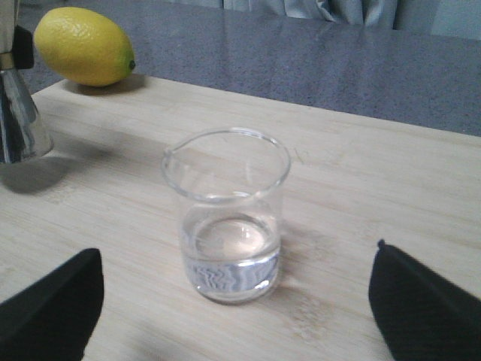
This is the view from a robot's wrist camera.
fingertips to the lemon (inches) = 10.4
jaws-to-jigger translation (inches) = 4.8 to the left, 0.6 up, 4.2 forward
